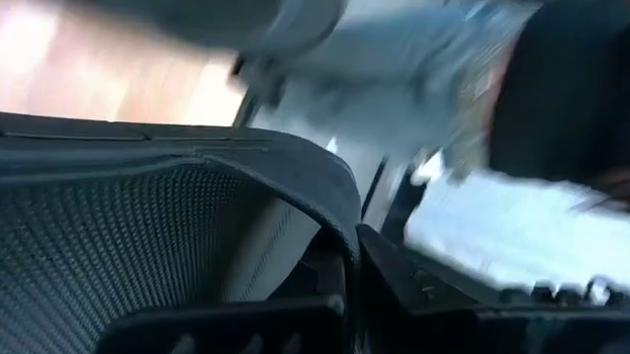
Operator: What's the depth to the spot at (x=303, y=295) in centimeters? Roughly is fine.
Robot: 6 centimetres
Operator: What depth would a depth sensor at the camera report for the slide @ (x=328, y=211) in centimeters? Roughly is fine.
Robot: 9 centimetres
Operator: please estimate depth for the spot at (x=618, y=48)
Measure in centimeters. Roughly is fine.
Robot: 48 centimetres
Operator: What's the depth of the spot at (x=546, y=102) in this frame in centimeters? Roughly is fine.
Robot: 53 centimetres
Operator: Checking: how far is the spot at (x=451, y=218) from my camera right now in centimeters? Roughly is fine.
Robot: 207 centimetres
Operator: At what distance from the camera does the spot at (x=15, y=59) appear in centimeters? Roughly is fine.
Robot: 19 centimetres
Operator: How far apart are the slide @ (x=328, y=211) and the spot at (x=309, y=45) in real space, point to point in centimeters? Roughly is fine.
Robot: 26 centimetres
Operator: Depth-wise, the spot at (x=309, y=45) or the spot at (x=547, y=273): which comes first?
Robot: The spot at (x=309, y=45)
